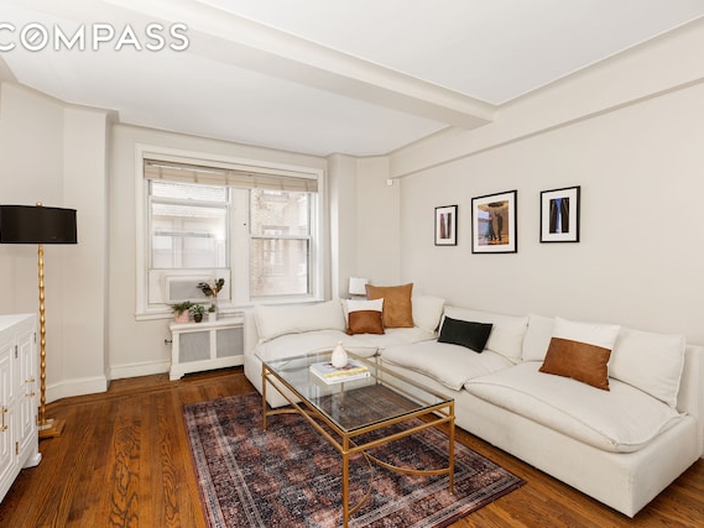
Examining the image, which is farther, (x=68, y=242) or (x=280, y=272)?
(x=280, y=272)

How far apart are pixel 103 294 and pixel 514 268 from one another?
3.82 m

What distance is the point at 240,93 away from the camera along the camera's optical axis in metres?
3.04

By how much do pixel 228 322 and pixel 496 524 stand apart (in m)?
3.17

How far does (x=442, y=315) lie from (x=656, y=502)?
222 centimetres

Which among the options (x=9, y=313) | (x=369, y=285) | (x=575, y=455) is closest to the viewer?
(x=575, y=455)

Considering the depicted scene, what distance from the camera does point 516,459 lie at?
2325mm

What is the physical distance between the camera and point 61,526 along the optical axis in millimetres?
1803

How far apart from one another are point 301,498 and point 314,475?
0.70 ft

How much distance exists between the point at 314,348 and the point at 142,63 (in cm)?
252

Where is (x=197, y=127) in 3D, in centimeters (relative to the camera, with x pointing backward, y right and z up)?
(-385, -158, 139)

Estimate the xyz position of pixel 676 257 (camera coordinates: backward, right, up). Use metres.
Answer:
(-2.37, 2.13, 0.04)

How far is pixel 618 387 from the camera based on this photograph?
2236 mm

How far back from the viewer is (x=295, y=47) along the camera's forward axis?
230cm

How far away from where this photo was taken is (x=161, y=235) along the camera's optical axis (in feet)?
13.5

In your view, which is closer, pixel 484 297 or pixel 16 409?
pixel 16 409

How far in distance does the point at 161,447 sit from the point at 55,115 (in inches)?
114

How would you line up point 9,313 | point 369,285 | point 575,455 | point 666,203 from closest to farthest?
point 575,455 < point 666,203 < point 9,313 < point 369,285

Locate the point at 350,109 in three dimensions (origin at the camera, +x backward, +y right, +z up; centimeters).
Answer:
(-337, -1, 140)

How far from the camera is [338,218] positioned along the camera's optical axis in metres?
4.73

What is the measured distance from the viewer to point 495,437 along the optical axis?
7.83ft

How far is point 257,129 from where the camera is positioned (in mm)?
3862

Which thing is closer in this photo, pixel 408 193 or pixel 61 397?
pixel 61 397
